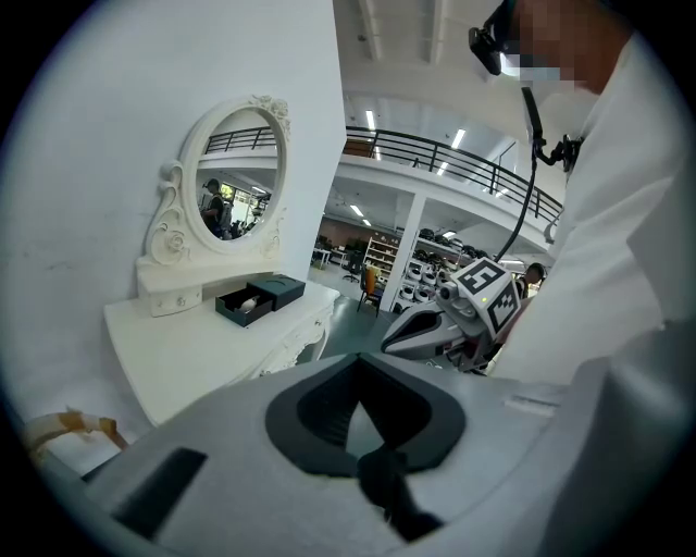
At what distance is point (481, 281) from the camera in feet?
0.630

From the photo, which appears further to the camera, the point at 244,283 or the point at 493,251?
the point at 493,251

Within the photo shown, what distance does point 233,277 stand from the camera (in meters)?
0.585

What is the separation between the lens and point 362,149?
3.096 metres

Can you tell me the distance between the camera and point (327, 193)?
141.4 cm

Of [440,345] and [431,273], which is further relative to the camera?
[431,273]

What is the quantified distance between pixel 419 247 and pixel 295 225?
2.929 metres

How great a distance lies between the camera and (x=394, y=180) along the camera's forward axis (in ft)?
9.595

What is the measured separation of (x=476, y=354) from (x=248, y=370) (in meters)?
0.450

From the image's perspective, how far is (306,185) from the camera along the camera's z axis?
1013mm

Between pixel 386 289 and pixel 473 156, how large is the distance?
353.3 cm

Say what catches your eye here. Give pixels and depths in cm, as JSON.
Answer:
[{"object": "box", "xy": [232, 312], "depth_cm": 44.0}]

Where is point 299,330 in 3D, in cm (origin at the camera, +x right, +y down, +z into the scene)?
(-21.1, 21.3, 64.2)

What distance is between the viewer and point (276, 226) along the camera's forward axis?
34.49 inches

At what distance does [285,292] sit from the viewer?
63.3 cm

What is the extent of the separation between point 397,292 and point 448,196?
2.159m

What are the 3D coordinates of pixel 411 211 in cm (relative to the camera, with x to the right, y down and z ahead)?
(116.9, -129.4, 296.0)

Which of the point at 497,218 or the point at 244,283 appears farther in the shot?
the point at 497,218
